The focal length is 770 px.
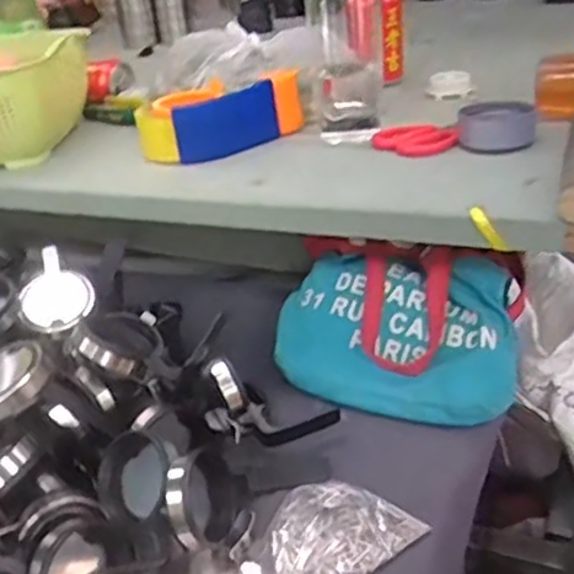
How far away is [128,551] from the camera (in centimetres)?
53.1

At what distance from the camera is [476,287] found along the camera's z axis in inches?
26.40

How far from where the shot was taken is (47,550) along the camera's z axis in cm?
50.5

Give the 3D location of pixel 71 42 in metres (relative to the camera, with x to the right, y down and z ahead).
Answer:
(-0.229, -0.260, 0.818)

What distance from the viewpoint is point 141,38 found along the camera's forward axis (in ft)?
4.429

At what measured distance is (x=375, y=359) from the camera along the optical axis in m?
0.684

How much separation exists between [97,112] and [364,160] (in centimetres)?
38.5

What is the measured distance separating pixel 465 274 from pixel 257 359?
277mm

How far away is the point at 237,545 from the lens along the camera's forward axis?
54.2 cm

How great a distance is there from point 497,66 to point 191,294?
536 millimetres

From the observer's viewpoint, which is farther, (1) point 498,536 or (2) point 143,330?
(1) point 498,536

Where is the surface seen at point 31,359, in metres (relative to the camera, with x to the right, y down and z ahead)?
(-0.181, 0.051, 0.535)

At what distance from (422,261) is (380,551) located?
27.9cm

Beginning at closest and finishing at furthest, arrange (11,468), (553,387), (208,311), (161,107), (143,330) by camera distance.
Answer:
(11,468) < (143,330) < (161,107) < (208,311) < (553,387)

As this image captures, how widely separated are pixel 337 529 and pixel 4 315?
34.0 cm

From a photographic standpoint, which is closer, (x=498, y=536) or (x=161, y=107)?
(x=161, y=107)

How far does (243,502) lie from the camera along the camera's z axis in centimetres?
58.2

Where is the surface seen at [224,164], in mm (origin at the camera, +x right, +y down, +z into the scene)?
(-60, -116, 729)

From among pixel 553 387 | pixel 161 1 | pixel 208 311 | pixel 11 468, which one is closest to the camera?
pixel 11 468

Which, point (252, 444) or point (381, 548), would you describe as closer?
point (381, 548)

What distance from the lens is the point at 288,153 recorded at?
75.0 cm

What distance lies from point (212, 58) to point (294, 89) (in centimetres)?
11.2

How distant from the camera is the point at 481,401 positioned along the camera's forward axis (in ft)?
2.089
